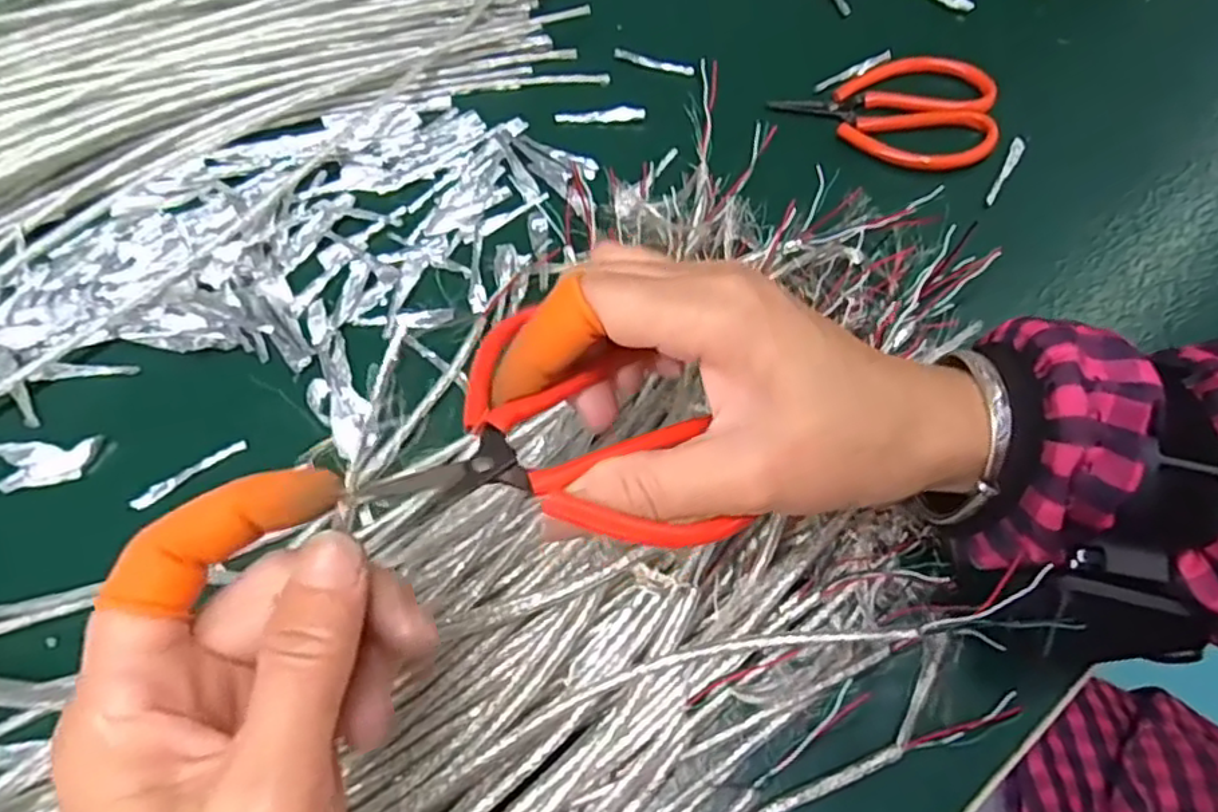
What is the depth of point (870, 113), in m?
0.387
